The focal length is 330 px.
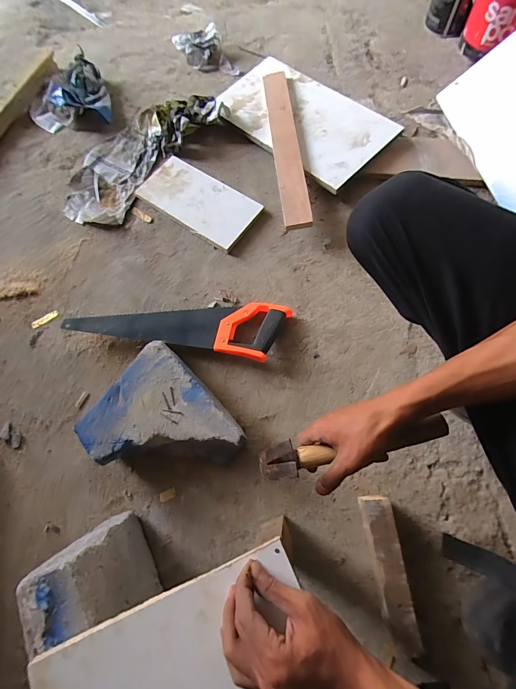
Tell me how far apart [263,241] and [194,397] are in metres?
0.37

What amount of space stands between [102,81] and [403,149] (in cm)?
76.7

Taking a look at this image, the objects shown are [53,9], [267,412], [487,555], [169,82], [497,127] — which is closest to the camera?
[487,555]

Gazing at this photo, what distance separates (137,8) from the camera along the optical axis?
1.01 m

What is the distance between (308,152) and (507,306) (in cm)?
57.6

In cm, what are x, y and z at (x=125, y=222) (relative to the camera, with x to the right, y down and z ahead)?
(-29.9, -27.4, 74.7)

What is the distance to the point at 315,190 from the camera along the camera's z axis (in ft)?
2.39

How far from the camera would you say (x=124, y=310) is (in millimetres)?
680

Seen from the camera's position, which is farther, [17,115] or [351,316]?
[17,115]

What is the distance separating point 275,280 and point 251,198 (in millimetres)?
206

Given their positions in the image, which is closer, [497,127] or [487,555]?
[487,555]

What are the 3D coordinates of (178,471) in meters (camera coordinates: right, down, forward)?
(-0.140, 0.225, 0.587)

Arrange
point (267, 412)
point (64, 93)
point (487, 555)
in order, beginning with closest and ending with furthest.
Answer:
point (487, 555) < point (267, 412) < point (64, 93)

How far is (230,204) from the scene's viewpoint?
72.8 centimetres

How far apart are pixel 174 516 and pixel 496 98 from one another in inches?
41.86

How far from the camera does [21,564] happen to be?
54.3 centimetres

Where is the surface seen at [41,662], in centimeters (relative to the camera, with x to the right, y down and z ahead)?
(-21.3, 31.3, 32.6)

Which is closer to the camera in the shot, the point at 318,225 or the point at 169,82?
the point at 318,225

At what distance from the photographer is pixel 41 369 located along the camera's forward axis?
0.66 metres

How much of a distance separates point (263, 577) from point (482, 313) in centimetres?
33.4

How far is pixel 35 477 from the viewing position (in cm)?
59.9

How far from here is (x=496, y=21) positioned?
2.501 ft

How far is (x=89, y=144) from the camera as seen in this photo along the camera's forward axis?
32.47 inches
